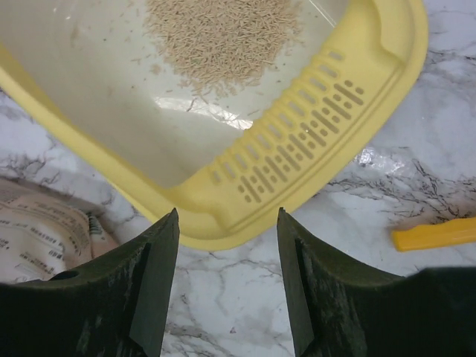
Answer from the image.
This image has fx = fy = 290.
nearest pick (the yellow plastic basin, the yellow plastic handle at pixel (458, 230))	yellow plastic handle
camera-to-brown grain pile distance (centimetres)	31.2
